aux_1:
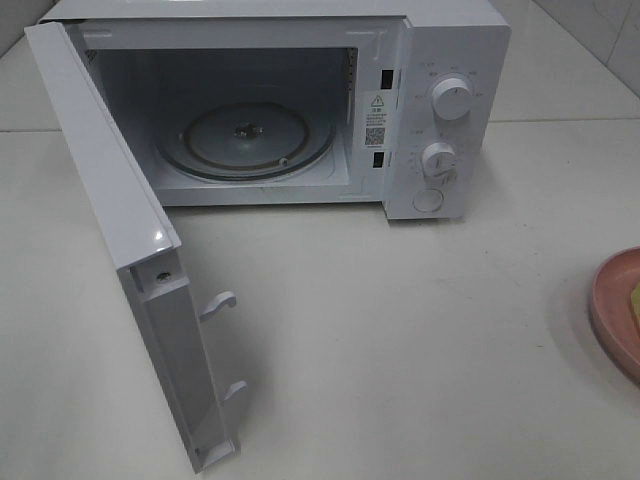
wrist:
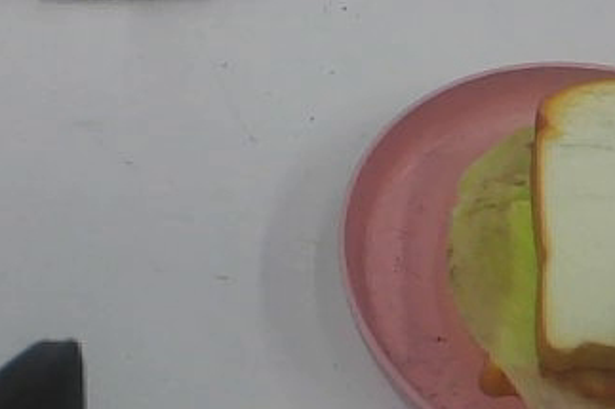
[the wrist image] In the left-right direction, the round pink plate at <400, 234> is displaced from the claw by 24 mm to the right.
